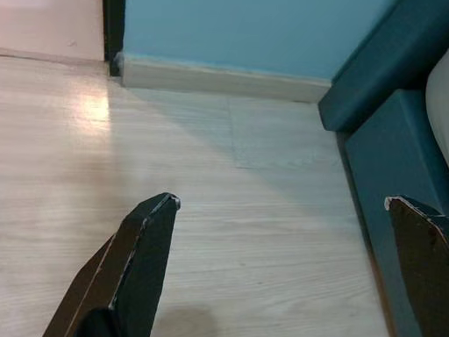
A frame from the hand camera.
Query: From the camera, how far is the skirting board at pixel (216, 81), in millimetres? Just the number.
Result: 762
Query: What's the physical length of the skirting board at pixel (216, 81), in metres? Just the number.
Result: 0.457
